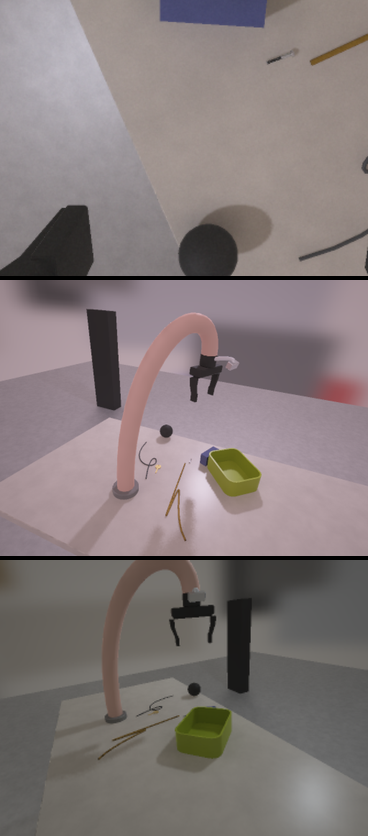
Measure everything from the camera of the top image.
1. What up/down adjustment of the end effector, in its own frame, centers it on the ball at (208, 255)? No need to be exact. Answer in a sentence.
The ball at (208, 255) is 18cm down.
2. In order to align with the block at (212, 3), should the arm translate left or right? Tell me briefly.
Left, that's it.
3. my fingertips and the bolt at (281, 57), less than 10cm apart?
no
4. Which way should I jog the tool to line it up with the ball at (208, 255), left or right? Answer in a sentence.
For the ball at (208, 255), it's left.
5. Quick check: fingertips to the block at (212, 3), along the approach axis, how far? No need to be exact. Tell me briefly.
23cm from the fingertips.
